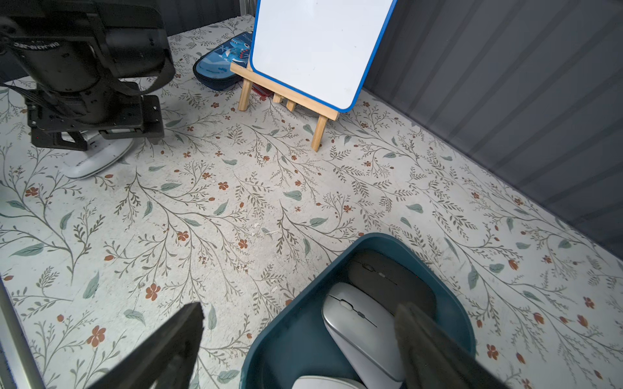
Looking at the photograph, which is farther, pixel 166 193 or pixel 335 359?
pixel 166 193

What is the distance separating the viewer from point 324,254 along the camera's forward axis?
13.22 inches

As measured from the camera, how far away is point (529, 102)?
402 millimetres

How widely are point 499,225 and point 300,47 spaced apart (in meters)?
0.467

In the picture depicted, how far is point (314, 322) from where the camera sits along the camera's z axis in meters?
0.284

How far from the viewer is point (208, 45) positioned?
0.589m

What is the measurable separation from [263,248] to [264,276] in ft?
0.124

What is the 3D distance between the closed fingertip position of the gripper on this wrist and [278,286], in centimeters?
22.4

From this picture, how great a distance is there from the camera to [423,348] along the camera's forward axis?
76mm

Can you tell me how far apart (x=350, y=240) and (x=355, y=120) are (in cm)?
28.0

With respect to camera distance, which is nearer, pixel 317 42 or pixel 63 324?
pixel 63 324

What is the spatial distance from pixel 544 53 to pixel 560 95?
7.2 centimetres

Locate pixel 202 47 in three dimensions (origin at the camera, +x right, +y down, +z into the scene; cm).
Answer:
(-26.5, -35.6, 58.1)

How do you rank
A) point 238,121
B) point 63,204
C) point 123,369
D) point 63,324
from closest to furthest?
point 123,369 → point 63,324 → point 63,204 → point 238,121

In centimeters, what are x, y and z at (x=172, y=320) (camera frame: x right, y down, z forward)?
(-4.8, 4.5, 8.1)

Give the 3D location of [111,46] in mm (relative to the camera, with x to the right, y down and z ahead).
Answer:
(-179, -127, 204)

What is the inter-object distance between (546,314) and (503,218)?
153 millimetres

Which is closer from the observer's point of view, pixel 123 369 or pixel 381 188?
pixel 123 369

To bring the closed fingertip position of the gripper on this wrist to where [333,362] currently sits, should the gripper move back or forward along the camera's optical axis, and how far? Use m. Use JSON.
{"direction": "forward", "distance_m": 0.170}

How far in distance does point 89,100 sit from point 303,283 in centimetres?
32.5

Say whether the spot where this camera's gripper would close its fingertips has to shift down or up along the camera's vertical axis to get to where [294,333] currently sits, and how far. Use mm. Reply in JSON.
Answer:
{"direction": "down", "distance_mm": 117}

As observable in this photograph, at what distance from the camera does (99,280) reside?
0.916 feet

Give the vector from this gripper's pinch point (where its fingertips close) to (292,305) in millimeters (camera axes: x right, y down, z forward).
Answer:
(-11, 64, 140)

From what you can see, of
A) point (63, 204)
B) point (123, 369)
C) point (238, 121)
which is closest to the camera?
point (123, 369)

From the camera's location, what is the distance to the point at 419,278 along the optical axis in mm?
285

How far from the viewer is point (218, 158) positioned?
1.324 feet

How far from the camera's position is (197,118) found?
1.470 ft
